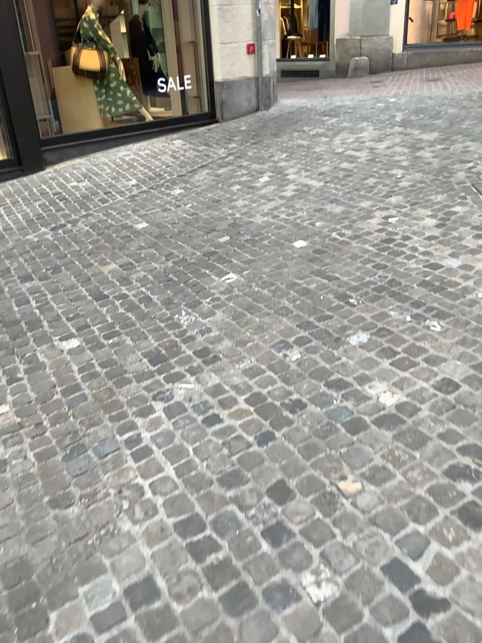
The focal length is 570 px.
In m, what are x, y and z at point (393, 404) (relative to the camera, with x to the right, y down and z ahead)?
(0.59, 0.32, 2.20)

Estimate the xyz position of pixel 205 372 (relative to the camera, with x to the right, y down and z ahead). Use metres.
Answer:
(-0.16, 0.23, 2.59)

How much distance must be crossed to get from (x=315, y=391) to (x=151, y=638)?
1139 millimetres

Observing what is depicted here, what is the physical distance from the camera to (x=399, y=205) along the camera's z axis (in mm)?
4175

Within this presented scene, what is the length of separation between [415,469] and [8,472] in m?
1.50

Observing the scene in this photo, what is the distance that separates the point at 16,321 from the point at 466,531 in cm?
267

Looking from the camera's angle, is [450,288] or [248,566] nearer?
[248,566]

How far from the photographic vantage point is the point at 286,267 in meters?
3.49

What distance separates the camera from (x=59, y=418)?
2.45 meters

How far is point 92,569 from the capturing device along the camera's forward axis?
1731 mm

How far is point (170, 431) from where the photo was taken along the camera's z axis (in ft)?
7.43

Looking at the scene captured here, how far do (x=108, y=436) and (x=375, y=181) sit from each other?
339 cm

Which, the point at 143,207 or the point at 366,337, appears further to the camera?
the point at 143,207

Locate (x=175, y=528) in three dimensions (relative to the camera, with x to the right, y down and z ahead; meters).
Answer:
(-0.21, 0.66, 1.82)

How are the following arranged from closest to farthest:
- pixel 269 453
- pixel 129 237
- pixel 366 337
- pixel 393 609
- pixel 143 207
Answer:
pixel 393 609
pixel 269 453
pixel 366 337
pixel 129 237
pixel 143 207

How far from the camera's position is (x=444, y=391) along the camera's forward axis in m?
2.22

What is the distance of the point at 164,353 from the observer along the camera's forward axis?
9.18 feet

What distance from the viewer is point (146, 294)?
3.44 m

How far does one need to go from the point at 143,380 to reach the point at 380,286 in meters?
1.38

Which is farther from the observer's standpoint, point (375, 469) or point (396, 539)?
point (375, 469)

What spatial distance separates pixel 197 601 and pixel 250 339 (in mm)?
1393

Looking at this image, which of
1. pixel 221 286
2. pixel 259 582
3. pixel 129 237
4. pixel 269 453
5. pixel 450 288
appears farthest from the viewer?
pixel 129 237

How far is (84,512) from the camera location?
1939 millimetres
